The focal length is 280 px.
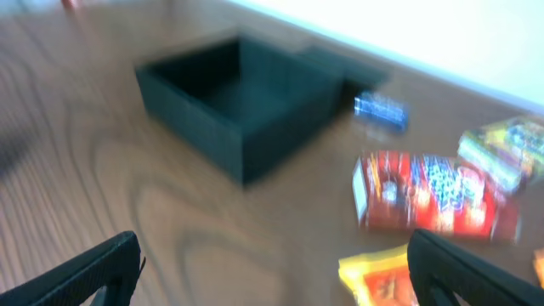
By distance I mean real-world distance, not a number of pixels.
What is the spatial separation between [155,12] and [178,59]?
47.2cm

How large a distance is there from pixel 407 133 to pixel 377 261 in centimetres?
24.2

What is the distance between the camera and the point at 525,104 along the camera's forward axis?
0.50 meters

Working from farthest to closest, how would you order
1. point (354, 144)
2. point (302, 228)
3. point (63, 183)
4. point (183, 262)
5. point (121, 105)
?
point (121, 105), point (354, 144), point (63, 183), point (302, 228), point (183, 262)

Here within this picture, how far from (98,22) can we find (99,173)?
1.744 ft

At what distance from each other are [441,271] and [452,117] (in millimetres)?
462

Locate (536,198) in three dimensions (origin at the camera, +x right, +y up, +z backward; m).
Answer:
(0.324, -0.057, -0.331)

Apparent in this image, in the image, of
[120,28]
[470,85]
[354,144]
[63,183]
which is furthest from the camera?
[120,28]

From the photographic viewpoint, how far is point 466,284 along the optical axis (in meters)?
0.07

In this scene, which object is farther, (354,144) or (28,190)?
(354,144)

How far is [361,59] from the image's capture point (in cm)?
59.7

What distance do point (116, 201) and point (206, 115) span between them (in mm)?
134

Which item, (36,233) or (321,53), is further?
(321,53)

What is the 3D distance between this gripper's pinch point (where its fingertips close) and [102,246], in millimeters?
51

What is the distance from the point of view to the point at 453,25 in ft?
1.72

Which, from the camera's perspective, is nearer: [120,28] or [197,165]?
[197,165]

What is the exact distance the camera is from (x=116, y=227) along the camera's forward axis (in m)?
0.27

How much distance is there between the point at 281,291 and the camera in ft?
0.77

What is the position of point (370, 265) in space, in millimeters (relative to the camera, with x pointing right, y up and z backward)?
(86, -97, -235)

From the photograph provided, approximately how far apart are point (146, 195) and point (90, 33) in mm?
517

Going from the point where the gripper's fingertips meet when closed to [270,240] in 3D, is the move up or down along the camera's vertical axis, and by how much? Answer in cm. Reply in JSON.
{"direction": "down", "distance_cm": 5.2}

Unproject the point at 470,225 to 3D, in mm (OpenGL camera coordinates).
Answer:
(190, -70, -259)

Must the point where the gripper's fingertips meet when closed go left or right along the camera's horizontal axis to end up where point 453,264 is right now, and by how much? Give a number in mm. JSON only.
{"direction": "right", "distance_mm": 49}

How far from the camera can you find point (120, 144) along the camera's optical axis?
35.5cm

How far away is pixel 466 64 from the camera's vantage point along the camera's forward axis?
0.54m

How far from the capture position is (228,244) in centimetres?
26.4

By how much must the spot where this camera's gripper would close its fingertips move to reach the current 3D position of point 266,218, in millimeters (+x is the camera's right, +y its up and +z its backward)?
(-3, -34, -193)
